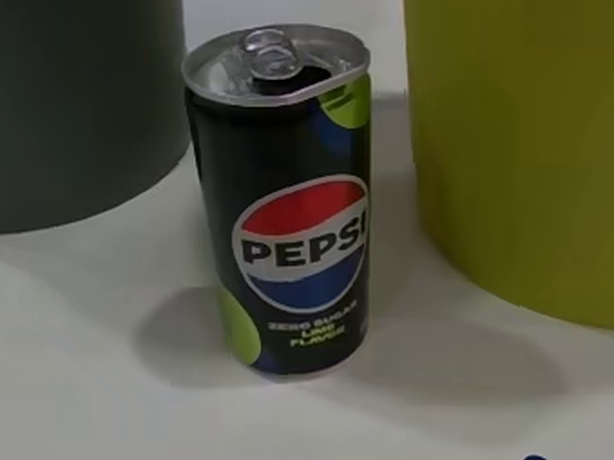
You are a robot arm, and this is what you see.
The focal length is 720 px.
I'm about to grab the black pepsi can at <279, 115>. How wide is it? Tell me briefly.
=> That'd be about 4.8 cm.
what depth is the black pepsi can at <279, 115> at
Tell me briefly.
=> Roughly 18.2 cm from the viewpoint.
